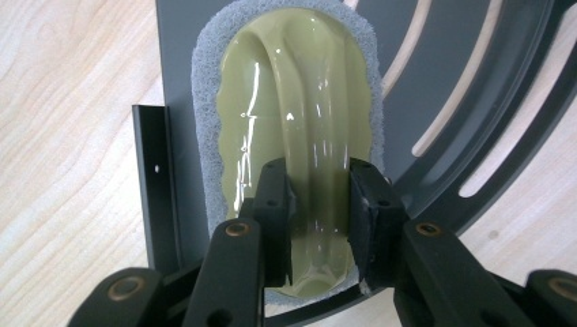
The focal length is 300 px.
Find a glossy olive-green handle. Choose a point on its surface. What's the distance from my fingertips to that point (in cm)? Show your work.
Where the fingertips would meet: pixel (313, 183), depth ≈ 11.4 cm
Glossy olive-green handle: pixel (293, 98), depth ≈ 8.8 cm
Ahead = object depth − fingertip depth = 8.8 − 11.4 = -2.6 cm
Right of the fingertips ≈ -0.8 cm
Down from the fingertips ≈ -2.7 cm
Total distance = √(ahead² + right² + down²) = √((-2.6)² + (-0.8)² + (-2.7)²) = 3.8 cm
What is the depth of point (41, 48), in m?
0.160
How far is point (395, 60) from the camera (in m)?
0.169
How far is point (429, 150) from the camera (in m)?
0.178
